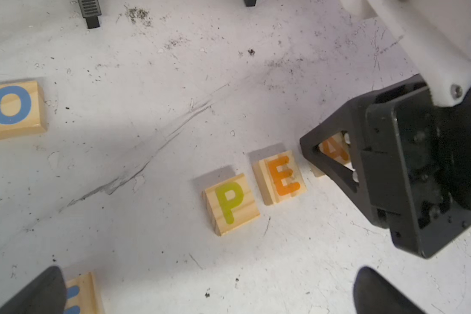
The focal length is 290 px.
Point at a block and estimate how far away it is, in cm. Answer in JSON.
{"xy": [13, 102], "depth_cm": 18.0}
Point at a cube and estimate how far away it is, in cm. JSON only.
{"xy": [278, 176], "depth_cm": 20.5}
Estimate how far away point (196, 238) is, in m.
0.193
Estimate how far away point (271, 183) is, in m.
0.202
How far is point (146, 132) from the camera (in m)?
0.207
